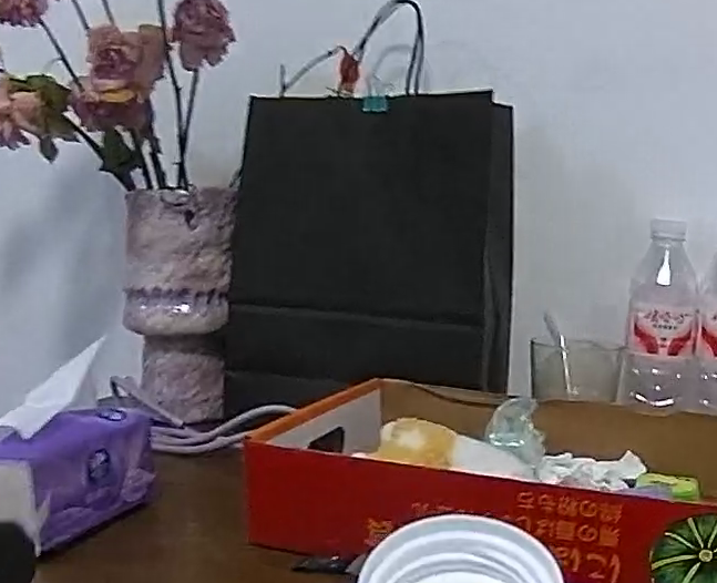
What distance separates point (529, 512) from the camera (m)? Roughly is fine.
Approximately 0.44 m
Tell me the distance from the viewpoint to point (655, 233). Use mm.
Approximately 701 mm
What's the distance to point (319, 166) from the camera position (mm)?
Approximately 754 mm
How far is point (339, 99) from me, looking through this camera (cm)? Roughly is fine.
Approximately 75 cm
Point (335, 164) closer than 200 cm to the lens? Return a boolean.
True
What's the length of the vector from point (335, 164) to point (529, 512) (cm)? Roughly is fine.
Approximately 41 cm
